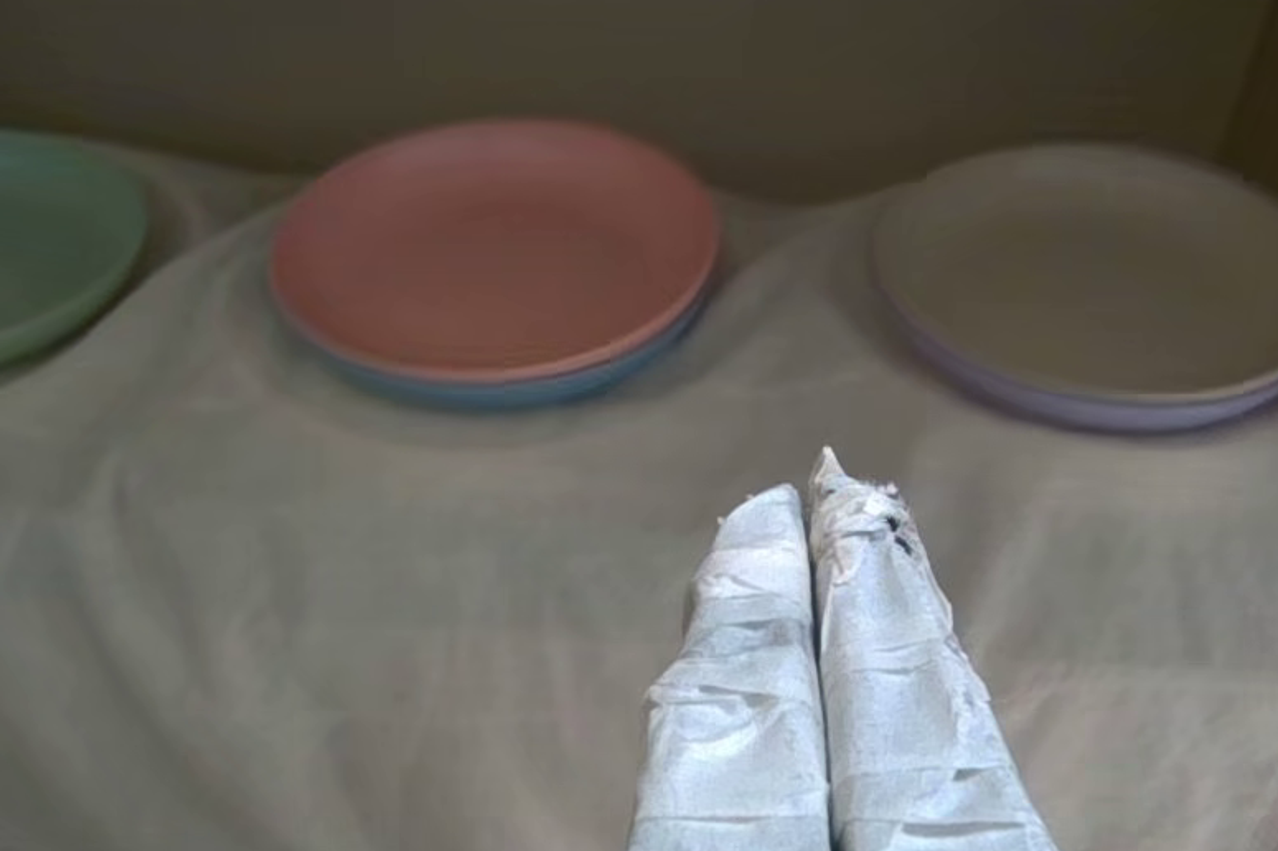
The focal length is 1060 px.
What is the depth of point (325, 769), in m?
0.471
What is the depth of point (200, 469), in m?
0.408
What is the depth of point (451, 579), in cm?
41.4
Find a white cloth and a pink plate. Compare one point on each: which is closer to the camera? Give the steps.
White cloth: at (177, 634), depth ≈ 42.3 cm
Pink plate: at (492, 254), depth ≈ 49.9 cm
Comparison: 42.3 < 49.9
Closer: white cloth
